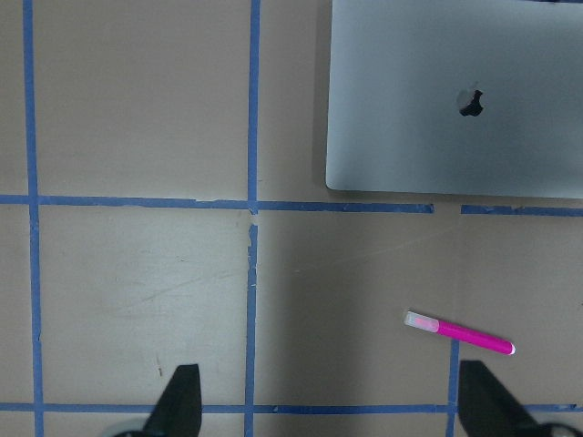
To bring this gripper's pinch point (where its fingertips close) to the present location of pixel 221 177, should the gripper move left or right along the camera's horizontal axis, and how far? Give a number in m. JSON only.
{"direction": "left", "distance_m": 0.093}

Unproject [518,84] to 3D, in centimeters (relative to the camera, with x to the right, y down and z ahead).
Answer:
(24.9, -15.1, 46.8)

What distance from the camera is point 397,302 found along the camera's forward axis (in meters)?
0.493

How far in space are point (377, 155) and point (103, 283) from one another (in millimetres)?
340

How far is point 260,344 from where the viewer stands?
0.490 metres

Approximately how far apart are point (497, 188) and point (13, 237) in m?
0.546

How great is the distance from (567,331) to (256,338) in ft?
1.220

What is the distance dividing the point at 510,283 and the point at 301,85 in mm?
334

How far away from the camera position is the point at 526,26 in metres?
0.463

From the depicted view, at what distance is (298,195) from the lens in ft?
1.564

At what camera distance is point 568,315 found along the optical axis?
50.2cm

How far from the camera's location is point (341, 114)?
1.520 feet

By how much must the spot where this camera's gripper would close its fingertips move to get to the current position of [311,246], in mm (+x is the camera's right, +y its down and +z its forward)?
(7, -28, 322)

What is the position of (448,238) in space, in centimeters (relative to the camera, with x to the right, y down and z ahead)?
(17.9, 2.2, 48.8)

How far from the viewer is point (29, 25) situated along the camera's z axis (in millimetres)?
449

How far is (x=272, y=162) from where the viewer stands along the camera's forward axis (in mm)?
472

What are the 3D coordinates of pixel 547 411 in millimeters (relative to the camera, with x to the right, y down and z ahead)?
(310, 234, 513)

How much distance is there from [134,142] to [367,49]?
0.899 feet

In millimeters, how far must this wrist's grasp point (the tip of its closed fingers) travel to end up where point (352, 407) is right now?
384

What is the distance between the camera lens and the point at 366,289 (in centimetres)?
49.0

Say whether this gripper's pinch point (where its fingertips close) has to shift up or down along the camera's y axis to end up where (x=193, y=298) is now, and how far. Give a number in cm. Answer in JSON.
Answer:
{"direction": "down", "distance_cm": 3.2}

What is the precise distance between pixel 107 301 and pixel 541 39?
1.860 ft
